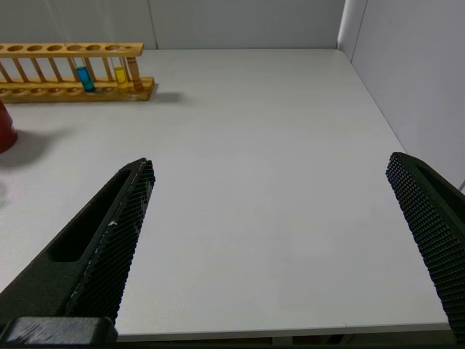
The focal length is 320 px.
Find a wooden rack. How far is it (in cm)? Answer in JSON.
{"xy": [32, 88], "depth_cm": 53.7}
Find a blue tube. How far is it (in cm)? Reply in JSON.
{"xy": [81, 71], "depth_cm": 50.8}
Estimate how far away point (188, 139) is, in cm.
47.1
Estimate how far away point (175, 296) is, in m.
0.289
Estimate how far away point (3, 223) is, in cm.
35.1
